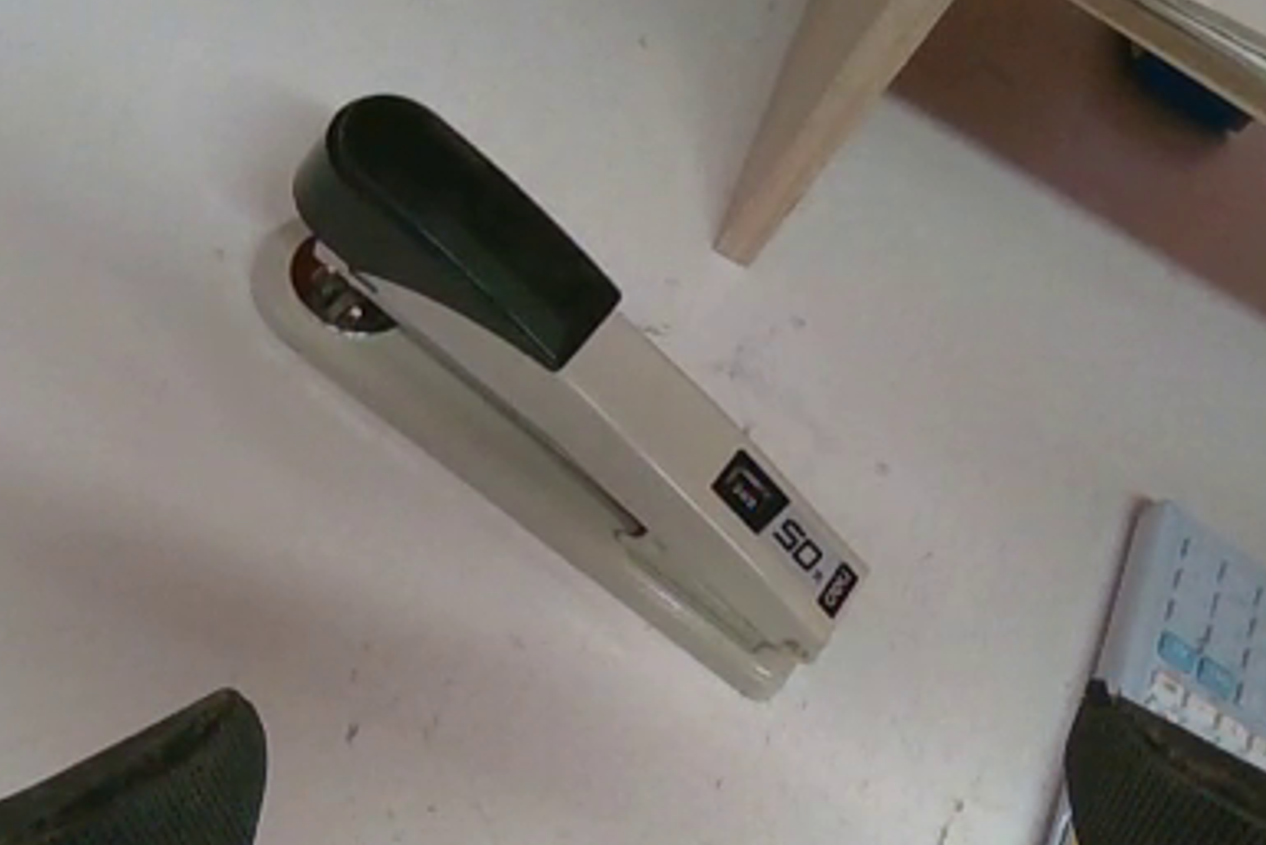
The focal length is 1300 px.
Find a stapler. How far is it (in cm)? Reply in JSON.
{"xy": [419, 277], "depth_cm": 25.1}
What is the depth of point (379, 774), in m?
0.26
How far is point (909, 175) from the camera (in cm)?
38.6
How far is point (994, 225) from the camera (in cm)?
39.3
